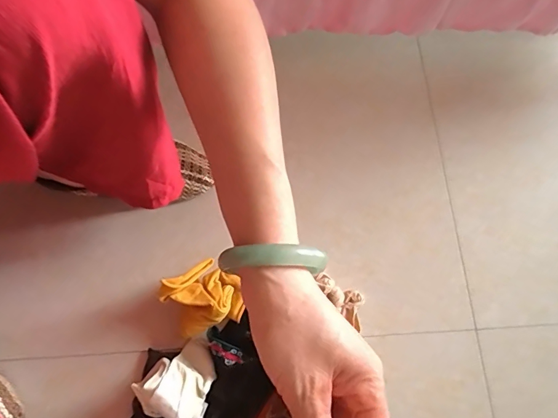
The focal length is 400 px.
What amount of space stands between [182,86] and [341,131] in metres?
0.315

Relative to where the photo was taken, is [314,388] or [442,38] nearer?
[314,388]

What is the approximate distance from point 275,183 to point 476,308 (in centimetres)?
37.4

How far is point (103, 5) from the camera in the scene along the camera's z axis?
204 mm

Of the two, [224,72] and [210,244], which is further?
[210,244]

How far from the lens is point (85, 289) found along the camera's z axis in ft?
1.705

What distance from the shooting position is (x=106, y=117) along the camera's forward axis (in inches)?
11.68

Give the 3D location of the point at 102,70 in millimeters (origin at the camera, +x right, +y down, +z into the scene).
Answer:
(-100, -79, 231)

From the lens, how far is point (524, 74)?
591 mm

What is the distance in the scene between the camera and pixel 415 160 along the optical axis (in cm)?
54.6

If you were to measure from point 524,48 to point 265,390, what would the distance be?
61.5cm

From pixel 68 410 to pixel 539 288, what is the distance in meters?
0.579

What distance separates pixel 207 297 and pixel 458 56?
50.2cm

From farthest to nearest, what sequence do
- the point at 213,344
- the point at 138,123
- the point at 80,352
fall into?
the point at 80,352 → the point at 213,344 → the point at 138,123

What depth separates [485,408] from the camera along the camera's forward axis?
0.446 meters

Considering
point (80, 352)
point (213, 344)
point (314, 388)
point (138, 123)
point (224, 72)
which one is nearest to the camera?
point (314, 388)

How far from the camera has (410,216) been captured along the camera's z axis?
52.3 centimetres

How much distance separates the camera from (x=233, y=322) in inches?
18.49

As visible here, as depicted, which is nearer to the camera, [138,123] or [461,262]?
[138,123]

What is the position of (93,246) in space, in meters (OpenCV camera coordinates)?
(-0.241, 0.049, 0.532)

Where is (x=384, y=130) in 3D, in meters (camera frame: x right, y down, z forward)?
(0.150, -0.113, 0.564)

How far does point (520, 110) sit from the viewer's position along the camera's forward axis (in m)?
0.565

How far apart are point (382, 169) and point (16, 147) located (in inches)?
16.81
